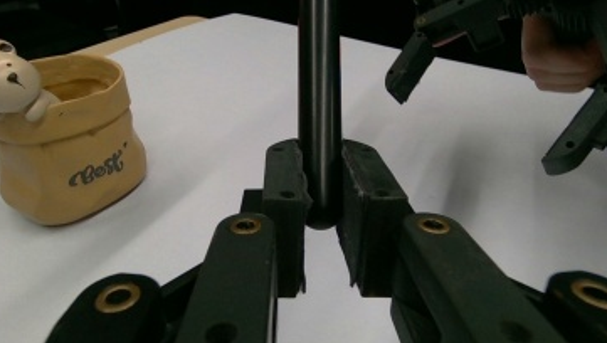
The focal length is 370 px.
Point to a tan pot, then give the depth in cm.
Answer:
[64,153], 19.3 cm

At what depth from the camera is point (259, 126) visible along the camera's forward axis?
32.2 centimetres

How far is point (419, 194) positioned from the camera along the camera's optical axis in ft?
0.876

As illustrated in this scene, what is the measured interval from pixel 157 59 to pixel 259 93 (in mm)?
145

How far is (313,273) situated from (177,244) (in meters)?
0.082

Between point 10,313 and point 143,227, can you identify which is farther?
point 143,227

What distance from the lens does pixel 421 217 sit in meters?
0.077

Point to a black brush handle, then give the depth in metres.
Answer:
(318,78), 0.096 metres

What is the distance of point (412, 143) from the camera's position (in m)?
0.318

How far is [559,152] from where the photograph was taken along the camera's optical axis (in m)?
0.161

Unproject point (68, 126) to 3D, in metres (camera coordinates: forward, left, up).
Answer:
(0.188, 0.124, 0.023)

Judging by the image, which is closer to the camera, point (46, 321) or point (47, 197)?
point (46, 321)

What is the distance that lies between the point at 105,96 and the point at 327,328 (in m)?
0.172

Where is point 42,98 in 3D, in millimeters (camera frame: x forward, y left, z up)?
(176, 129, 36)

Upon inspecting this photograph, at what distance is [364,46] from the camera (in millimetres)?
505

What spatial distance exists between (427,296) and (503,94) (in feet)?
1.366

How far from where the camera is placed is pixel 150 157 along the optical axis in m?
0.279

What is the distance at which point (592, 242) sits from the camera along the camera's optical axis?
0.241 meters

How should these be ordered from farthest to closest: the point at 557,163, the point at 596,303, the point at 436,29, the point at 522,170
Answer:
the point at 522,170 > the point at 436,29 > the point at 557,163 > the point at 596,303
